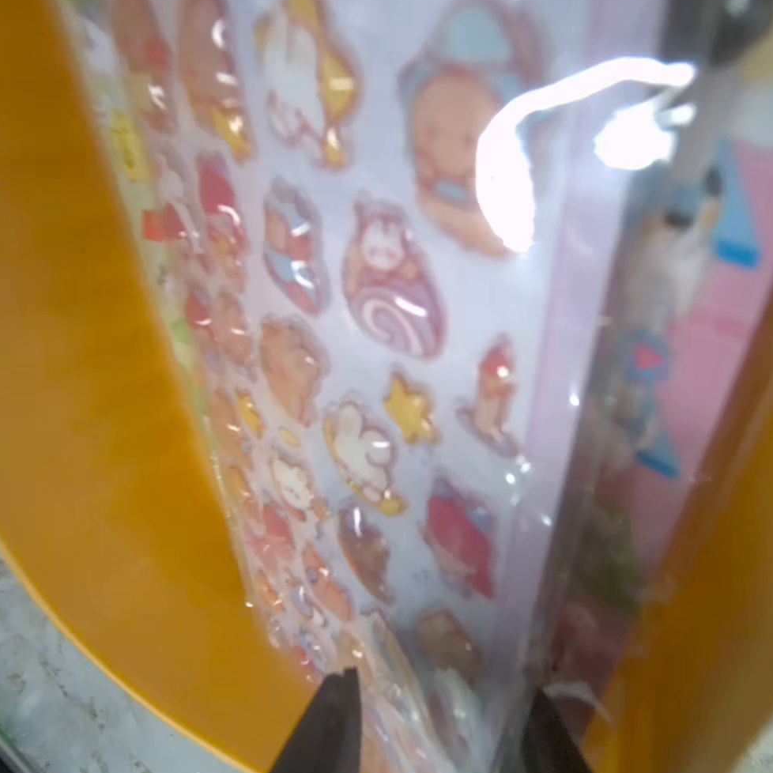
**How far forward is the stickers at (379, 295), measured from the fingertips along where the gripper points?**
Roughly 0.8 cm ahead of the tips.

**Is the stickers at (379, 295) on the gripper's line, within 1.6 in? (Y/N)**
N

